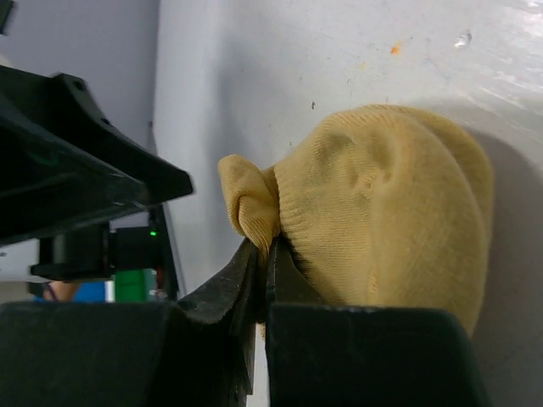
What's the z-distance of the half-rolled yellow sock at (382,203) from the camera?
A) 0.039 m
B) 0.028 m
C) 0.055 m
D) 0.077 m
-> D) 0.077 m
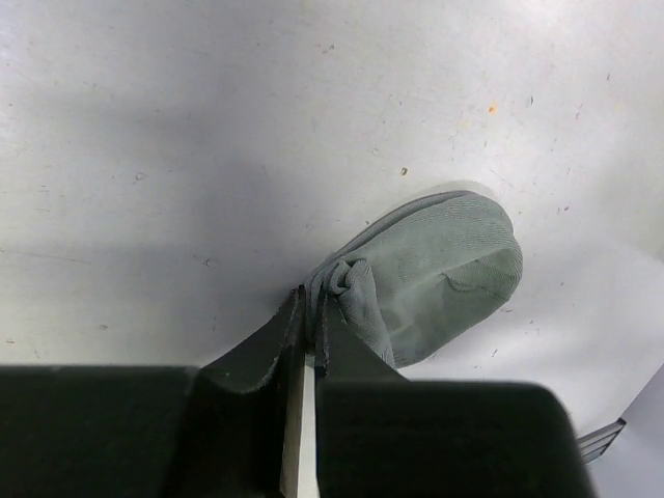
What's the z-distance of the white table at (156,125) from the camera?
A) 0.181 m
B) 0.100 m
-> B) 0.100 m
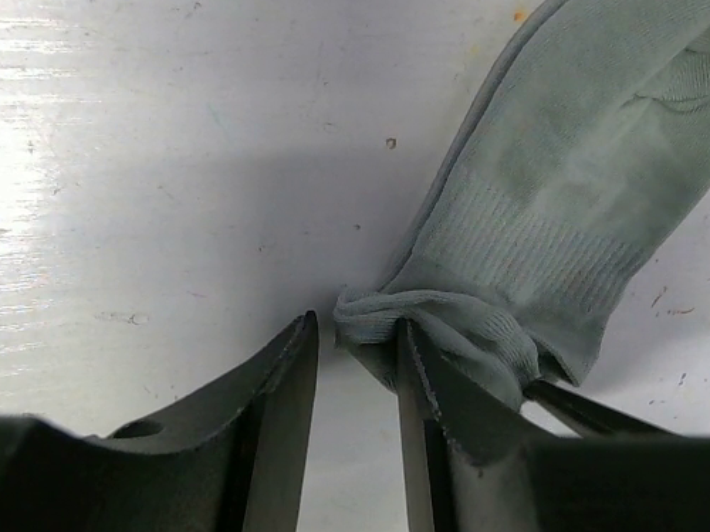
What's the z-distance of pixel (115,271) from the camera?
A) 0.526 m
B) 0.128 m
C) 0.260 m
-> B) 0.128 m
